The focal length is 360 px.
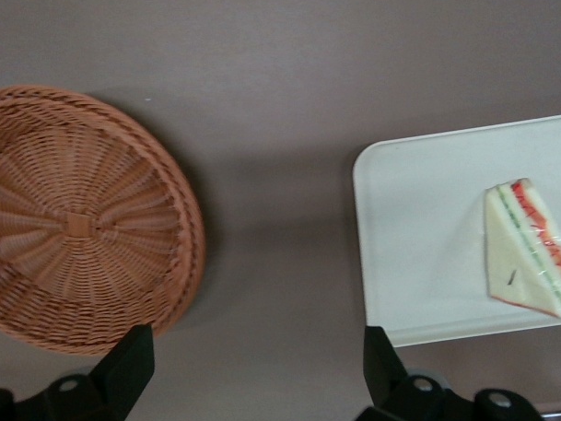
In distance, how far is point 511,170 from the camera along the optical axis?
0.395 m

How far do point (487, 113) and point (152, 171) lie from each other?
36.4 centimetres

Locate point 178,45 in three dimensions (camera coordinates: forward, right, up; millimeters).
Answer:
(363, -103, 166)

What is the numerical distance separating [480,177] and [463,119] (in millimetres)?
69

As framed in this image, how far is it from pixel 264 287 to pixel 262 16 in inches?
11.88

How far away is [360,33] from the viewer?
35.8cm

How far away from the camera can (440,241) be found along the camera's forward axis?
0.422 m

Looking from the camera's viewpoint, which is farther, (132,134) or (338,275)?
(338,275)

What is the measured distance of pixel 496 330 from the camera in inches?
17.89

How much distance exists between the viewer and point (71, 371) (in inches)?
19.16

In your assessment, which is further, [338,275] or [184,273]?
[338,275]

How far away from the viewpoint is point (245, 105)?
37.9 centimetres

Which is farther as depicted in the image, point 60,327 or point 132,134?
point 60,327

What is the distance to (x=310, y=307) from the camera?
0.451m

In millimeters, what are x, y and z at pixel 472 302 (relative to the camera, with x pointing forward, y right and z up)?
(446, 244, -117)

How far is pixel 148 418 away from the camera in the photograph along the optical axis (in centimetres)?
50.9

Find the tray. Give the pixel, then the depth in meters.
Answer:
(406, 239), 0.421 meters

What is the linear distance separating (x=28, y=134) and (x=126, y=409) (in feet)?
1.175
